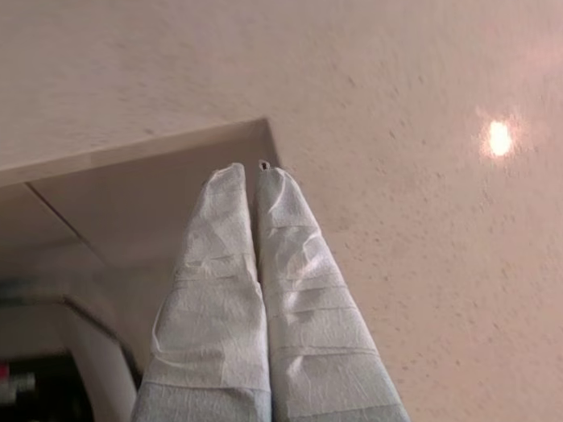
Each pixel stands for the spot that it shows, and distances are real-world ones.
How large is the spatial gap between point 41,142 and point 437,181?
0.332 m

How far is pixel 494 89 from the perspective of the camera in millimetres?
492

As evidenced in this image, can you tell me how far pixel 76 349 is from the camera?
31.96 inches

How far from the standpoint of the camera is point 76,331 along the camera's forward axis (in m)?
0.827

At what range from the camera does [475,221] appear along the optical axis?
46.1 centimetres

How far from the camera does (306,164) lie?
0.442 m

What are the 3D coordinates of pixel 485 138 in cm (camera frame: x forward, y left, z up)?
(48.0, -17.2, 6.3)

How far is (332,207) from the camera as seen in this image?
0.439m

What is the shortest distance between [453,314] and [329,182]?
143mm

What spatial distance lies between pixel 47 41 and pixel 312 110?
236 millimetres

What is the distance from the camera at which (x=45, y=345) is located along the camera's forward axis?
2.634ft

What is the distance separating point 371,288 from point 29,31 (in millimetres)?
360

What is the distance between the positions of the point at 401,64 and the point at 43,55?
313mm

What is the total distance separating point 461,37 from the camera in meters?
0.501

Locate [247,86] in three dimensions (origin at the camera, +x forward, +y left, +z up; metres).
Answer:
(0.448, 0.030, 0.107)

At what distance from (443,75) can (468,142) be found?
0.065 meters

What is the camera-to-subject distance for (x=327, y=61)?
0.468 meters

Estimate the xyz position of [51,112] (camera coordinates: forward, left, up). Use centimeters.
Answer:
(40.7, 19.1, 8.2)
